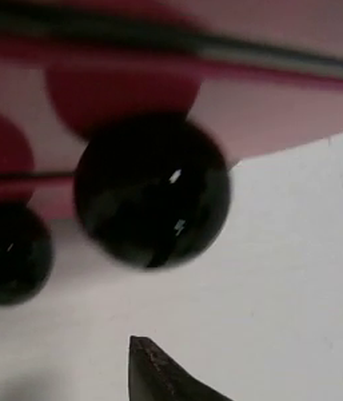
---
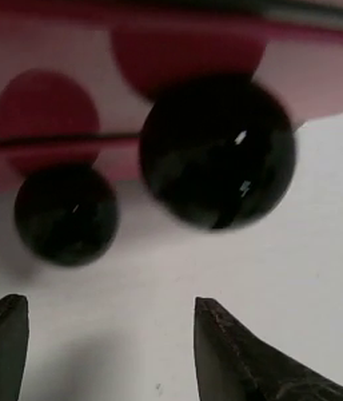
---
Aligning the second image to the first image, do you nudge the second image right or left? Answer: left
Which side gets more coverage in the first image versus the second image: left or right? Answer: right
